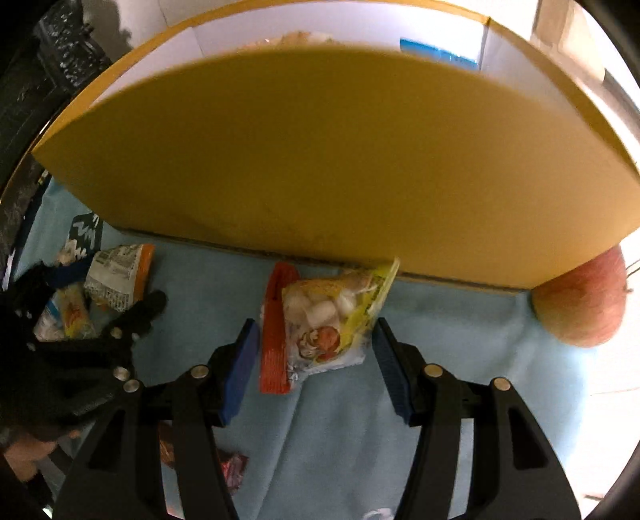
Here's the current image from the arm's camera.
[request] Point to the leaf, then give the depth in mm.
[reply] I'd need a view that shows the leaf, and this one doesn't.
[request] Give the depth of the yellow box at <320, 160> relative to the camera. I need it in mm. Reply in plain English.
[reply] Somewhere near 62 mm.
[request] Guess how far pixel <414, 236> is from the lens. I need it in mm. Reply in plain English.
[reply] Close to 90 mm.
